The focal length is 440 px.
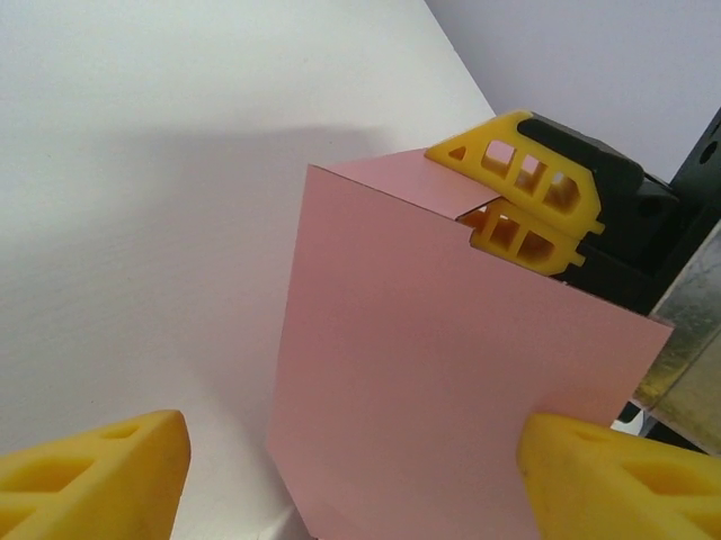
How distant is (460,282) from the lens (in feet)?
0.284

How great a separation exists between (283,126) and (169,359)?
0.561 ft

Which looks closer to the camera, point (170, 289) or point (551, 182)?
point (551, 182)

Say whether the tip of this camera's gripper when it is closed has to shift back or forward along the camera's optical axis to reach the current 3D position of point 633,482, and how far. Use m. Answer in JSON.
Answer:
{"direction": "back", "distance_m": 0.030}

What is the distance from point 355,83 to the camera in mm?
377

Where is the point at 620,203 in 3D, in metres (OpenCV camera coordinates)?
(0.079, -0.020, 0.131)

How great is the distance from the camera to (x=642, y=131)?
0.594 metres

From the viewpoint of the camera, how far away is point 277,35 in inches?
12.85

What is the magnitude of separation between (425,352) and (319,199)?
4.3 cm

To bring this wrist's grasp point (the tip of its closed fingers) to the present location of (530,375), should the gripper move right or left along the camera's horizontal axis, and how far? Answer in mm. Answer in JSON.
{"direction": "right", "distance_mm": 33}

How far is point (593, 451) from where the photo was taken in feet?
0.236

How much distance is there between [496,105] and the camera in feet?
2.253

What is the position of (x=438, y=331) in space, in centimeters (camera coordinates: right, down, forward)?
(1.7, 1.3, 9.2)

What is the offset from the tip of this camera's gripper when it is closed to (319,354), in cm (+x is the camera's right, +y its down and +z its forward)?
(-1.2, -1.2, 2.6)

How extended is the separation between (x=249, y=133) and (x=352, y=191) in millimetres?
179

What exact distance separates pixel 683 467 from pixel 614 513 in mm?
16

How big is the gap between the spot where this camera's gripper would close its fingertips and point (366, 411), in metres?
0.022

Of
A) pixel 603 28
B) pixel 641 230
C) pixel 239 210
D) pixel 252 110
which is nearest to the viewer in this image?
pixel 641 230

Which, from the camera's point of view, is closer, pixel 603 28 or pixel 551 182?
pixel 551 182

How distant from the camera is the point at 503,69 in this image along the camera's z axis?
0.664 metres

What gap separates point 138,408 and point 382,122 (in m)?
0.304

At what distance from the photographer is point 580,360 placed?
0.084 metres

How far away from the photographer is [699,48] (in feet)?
1.767

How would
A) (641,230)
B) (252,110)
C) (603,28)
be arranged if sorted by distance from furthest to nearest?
(603,28) → (252,110) → (641,230)

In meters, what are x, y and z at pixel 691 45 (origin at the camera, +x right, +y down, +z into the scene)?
(0.413, -0.278, 0.541)

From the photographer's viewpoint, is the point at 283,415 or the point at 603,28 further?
the point at 603,28

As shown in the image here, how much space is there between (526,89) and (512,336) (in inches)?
26.52
